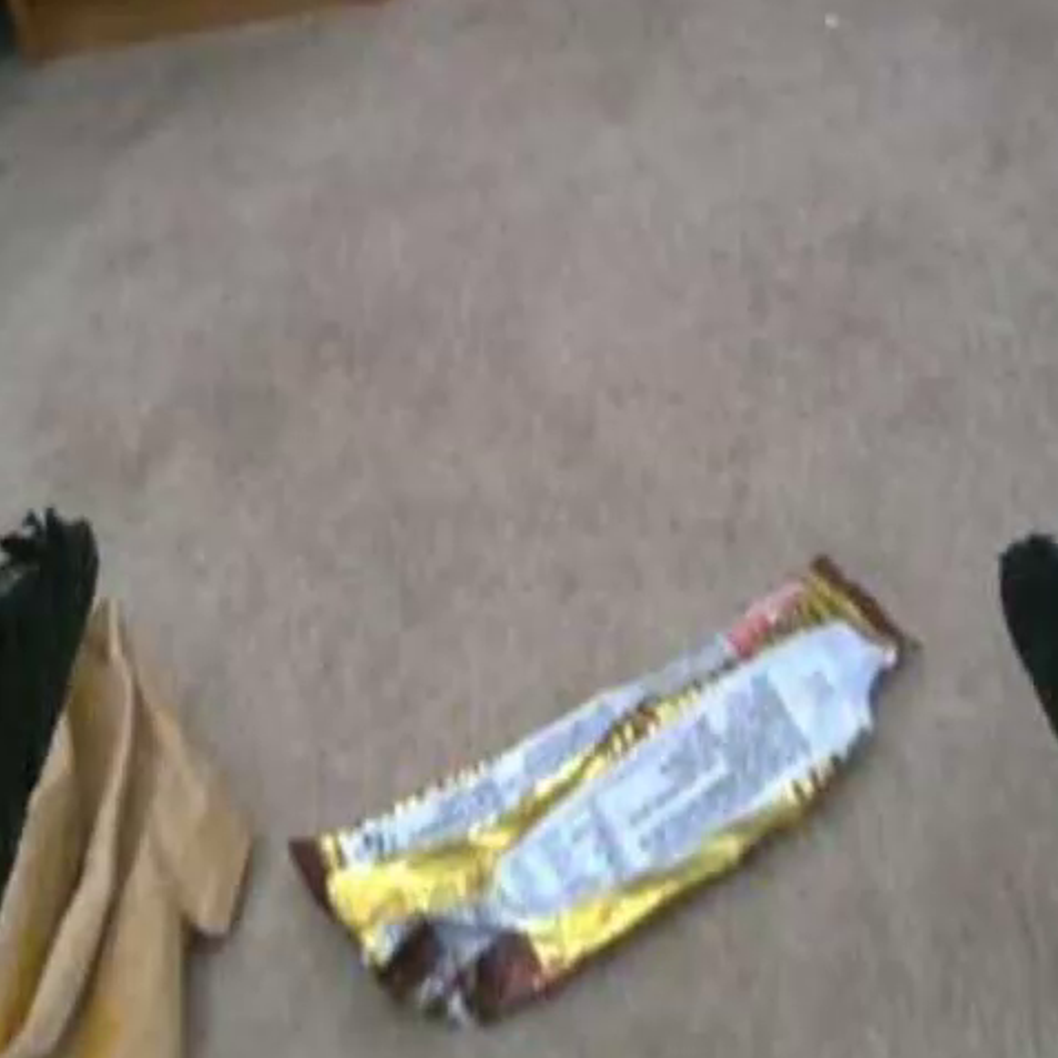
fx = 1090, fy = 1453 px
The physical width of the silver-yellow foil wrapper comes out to 6.7 cm.
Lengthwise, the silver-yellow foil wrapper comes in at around 19.7 cm.
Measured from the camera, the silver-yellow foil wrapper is 33.9 cm away.
